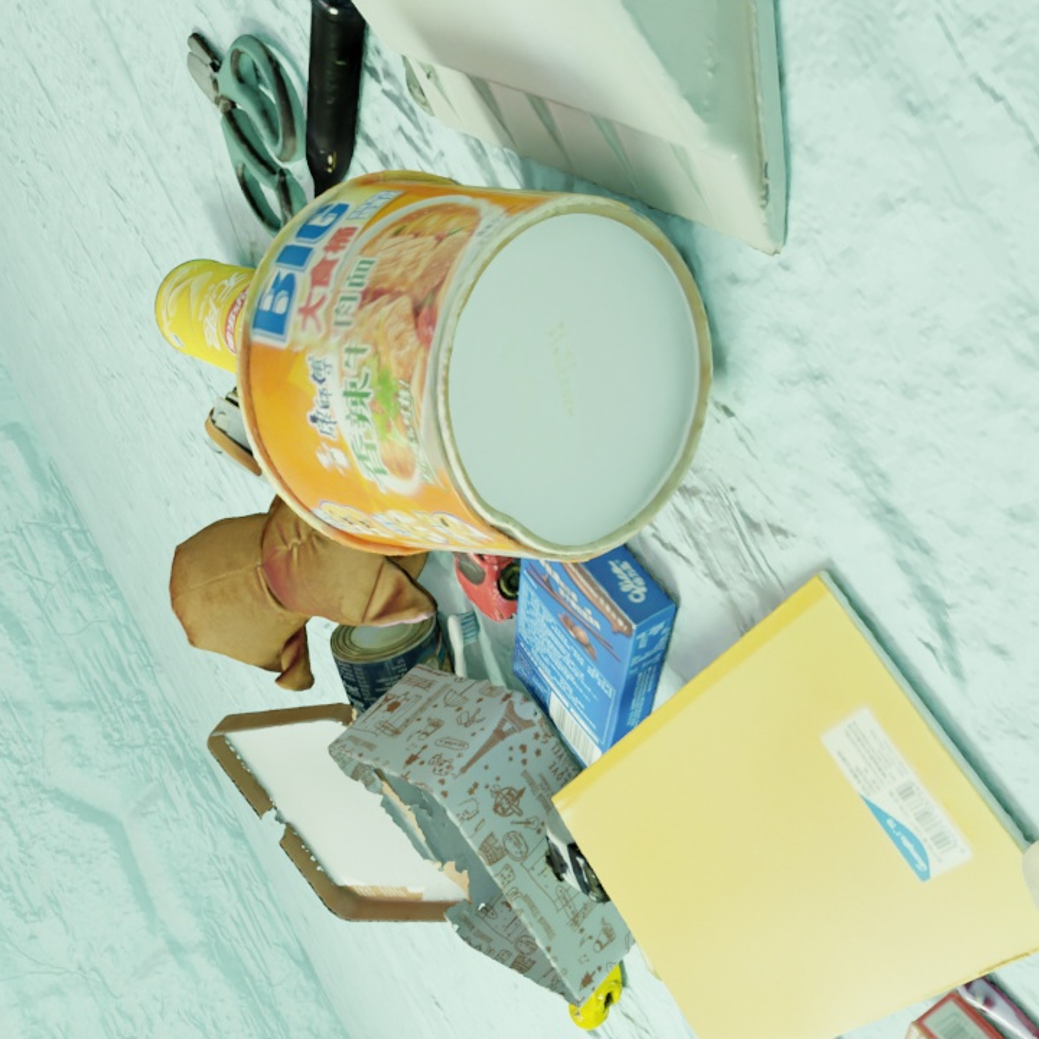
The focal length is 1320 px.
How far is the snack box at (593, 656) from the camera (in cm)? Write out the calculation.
Opposite edges: (595, 557), (593, 761)
Actual size ≈ 10.1 cm
Apparent size = √((595 − 593)² + (761 − 557)²) = 204 px
Distance from the camera = focal length × actual size / apparent size = 1320 × 10.1 / 204 = 65.4 cm
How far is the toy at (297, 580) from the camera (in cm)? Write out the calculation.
Opposite edges: (207, 525), (435, 614)
Actual size ≈ 15.2 cm
Apparent size = √((435 − 207)² + (614 − 525)²) = 245 px
Distance from the camera = focal length × actual size / apparent size = 1320 × 15.2 / 245 = 81.9 cm
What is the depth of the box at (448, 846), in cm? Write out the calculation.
Opposite edges: (208, 738), (631, 933)
Actual size ≈ 28.5 cm
Apparent size = √((631 − 208)² + (933 − 738)²) = 466 px
Distance from the camera = focal length × actual size / apparent size = 1320 × 28.5 / 466 = 80.7 cm
